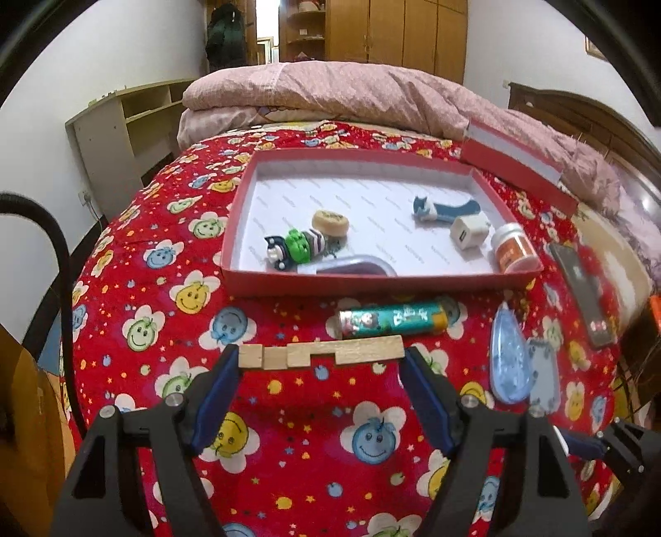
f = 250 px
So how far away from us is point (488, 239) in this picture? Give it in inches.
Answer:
It's roughly 9.0 inches from the lens.
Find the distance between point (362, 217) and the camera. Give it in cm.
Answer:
Roughly 23.5 centimetres from the viewpoint.
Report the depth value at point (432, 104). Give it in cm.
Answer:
Roughly 57.0 centimetres from the viewpoint.
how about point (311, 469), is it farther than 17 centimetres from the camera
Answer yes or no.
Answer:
No.
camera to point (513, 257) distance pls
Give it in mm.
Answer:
Approximately 178 millimetres.
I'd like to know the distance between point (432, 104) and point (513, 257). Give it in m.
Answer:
My estimate is 0.667 metres.
